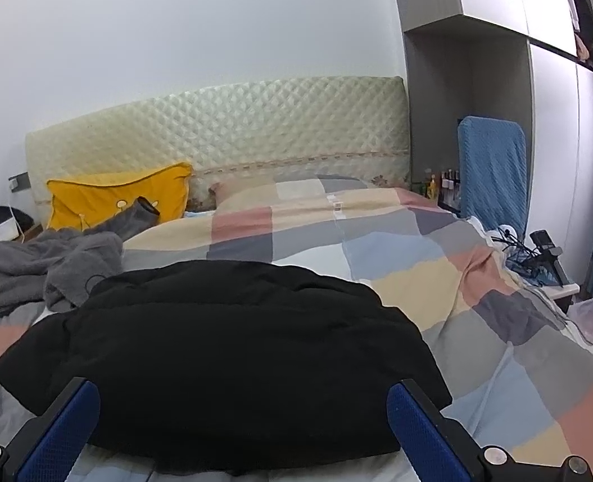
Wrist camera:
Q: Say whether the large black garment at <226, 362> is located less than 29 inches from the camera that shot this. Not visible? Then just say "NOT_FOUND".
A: Yes
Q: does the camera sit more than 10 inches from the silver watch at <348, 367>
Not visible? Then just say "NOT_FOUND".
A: NOT_FOUND
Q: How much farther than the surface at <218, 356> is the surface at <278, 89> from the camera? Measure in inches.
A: 38.7 inches
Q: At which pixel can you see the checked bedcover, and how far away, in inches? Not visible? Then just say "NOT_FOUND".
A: <524, 356>, 17.9 inches
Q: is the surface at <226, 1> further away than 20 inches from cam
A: Yes
